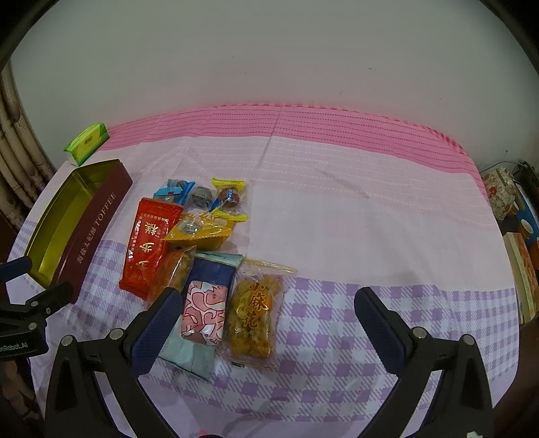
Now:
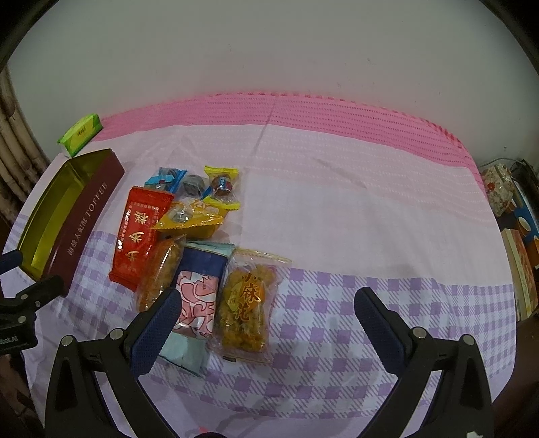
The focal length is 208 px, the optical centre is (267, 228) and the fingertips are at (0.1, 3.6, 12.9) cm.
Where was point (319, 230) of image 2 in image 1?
[323, 241]
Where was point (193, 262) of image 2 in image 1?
[203, 272]
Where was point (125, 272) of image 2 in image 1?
[136, 281]
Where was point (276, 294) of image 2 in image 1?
[283, 302]
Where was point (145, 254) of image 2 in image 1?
[155, 264]
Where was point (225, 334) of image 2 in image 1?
[234, 341]
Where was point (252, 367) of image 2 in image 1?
[259, 372]
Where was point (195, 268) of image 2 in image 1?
[205, 278]
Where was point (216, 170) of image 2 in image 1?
[223, 182]
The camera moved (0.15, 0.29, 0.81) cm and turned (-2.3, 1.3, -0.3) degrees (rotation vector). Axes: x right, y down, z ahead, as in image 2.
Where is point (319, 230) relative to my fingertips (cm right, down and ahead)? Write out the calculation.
Match in image 1: (323, 241)
Lens distortion: small
Without the rotation = (323, 241) rotated by (2.3, -1.3, 0.3) degrees = (318, 233)
Shift in y = 233 - 230 = 3 px, too small to triangulate
Estimated depth ≈ 20.9 cm
Right of the camera = (x - centre x) × depth / focal length = (319 - 267) × 20.9 / 208 = 5.2 cm
Down from the camera = (y - centre y) × depth / focal length = (230 - 228) × 20.9 / 208 = 0.2 cm
Offset = (right, down, depth) - fingertips = (5.2, 0.2, 20.9) - (0.1, 3.6, 12.9) = (5.1, -3.4, 8.0) cm
Between the fingers? no
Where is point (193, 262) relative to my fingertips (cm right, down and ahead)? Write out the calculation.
Match in image 1: (203, 272)
Lens distortion: small
Without the rotation = (203, 272) rotated by (2.3, -1.3, 0.3) degrees = (198, 263)
Shift in x = 198 - 193 = 5 px, too small to triangulate
Estimated depth ≈ 17.3 cm
Right of the camera ≈ -6.5 cm
Down from the camera ≈ 3.0 cm
Offset = (right, down, depth) - fingertips = (-6.5, 3.0, 17.3) - (0.1, 3.6, 12.9) = (-6.6, -0.6, 4.4) cm
Between the fingers? no
